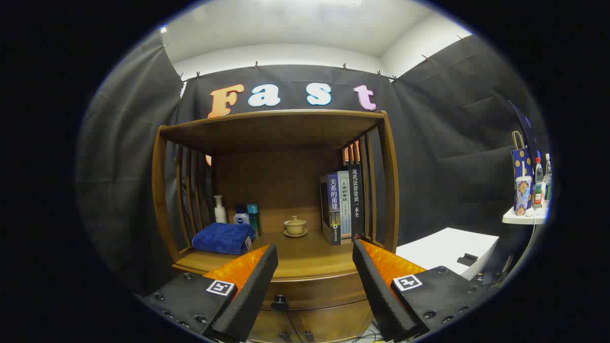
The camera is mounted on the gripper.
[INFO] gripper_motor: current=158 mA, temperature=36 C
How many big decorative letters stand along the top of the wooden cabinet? Four letters
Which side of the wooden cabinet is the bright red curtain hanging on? The hanging fabric is black, not red.
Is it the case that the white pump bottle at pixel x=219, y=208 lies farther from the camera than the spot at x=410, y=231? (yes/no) No
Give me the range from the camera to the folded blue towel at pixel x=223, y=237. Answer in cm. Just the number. 46.1
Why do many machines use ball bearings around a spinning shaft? Ball bearings reduce friction so the shaft can turn smoothly with less wear.
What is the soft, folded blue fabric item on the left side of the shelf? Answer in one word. Towel
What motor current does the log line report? 158 mA
